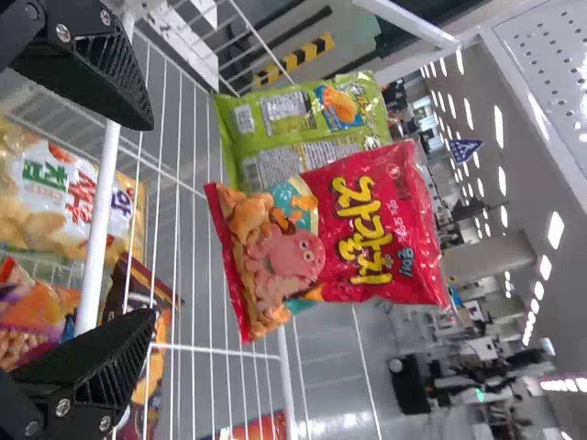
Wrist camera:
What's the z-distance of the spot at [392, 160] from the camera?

38.4 centimeters.

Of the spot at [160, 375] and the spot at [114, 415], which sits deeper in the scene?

The spot at [160, 375].

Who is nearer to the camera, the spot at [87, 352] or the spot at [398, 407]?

The spot at [87, 352].

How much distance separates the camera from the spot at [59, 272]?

47.2 centimeters.

